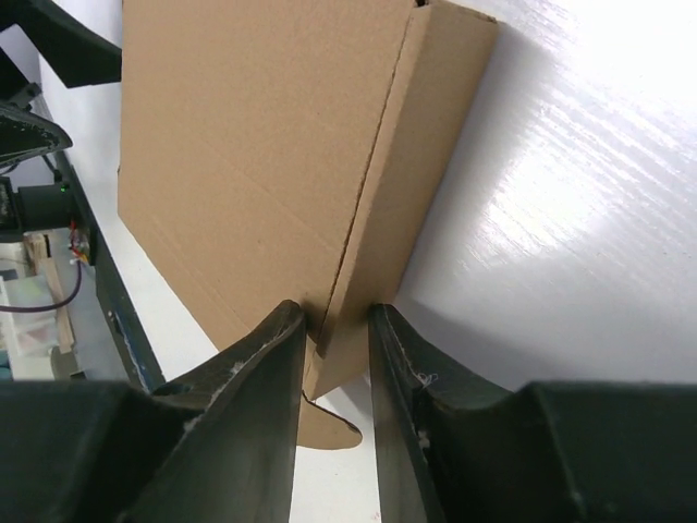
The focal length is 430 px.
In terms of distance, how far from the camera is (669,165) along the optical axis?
0.292 feet

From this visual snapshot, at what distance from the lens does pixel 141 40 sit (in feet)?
0.670

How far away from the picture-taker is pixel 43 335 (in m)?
0.970

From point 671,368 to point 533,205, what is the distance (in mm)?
49

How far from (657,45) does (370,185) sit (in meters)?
0.068

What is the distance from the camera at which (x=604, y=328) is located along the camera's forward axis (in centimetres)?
10.4

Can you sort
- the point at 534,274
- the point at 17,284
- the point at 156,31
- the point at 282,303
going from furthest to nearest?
the point at 17,284, the point at 156,31, the point at 282,303, the point at 534,274

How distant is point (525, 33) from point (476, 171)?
37 mm

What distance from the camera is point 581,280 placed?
0.106 m

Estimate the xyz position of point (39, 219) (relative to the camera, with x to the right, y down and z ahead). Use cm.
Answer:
(-41.5, -5.2, 57.4)

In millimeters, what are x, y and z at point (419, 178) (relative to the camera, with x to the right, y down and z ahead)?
(21, -23, 124)

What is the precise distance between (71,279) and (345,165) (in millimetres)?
883

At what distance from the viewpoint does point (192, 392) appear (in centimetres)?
7.0

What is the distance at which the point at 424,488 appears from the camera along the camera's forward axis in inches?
2.47

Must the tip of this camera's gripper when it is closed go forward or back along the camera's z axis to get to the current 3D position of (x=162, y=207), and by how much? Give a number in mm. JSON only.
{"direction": "forward", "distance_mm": 74}

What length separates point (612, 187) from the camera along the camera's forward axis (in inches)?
3.84

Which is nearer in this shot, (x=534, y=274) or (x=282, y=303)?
(x=534, y=274)

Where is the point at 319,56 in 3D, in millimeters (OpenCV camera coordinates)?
(-7, -57, 119)

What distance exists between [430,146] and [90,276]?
64.8cm

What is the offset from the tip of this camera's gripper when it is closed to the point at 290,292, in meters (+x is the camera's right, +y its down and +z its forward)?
(-0.017, -0.006, 0.002)

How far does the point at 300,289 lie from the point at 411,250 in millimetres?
40

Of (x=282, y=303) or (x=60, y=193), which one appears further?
(x=60, y=193)

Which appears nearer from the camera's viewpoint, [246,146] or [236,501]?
[236,501]

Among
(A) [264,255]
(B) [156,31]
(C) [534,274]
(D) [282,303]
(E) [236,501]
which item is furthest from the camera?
(B) [156,31]

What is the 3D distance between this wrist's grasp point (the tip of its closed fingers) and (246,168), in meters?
0.062

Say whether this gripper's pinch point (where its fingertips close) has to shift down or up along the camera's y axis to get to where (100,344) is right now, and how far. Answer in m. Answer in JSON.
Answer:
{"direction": "down", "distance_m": 0.120}

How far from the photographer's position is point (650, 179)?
9.2 cm
